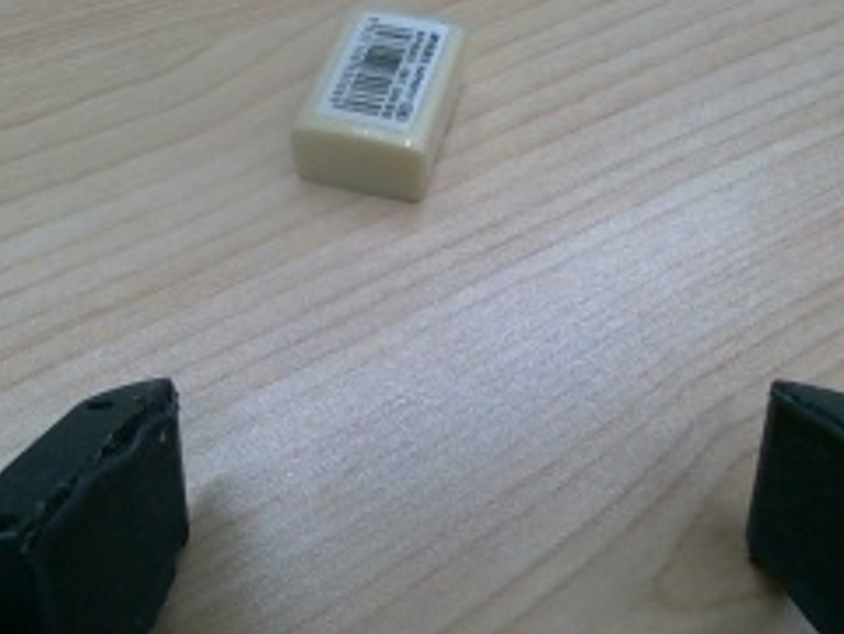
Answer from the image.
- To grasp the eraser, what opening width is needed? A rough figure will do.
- Maybe 1 inch.
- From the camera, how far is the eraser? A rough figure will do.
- Estimated at 5 inches.
